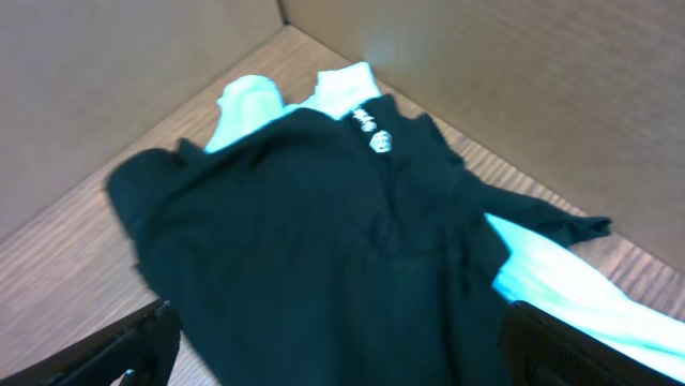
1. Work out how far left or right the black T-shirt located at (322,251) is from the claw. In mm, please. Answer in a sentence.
The TCP must translate sideways to align with the black T-shirt located at (322,251), by 13 millimeters left.
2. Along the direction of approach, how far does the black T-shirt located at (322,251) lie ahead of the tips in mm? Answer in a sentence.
Depth-wise, along the approach, the black T-shirt located at (322,251) lies in front of the fingers by 148 millimeters.
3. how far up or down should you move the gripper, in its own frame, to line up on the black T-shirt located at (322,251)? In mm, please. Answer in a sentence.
The gripper's vertical error to the black T-shirt located at (322,251), expressed in its own frame, is 79 millimeters down.
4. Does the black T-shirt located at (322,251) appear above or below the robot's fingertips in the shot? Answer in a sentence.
The black T-shirt located at (322,251) appears above the robot's fingertips in the shot.
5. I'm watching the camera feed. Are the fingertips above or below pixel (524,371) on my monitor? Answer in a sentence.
The fingertips appear above pixel (524,371) in the image.
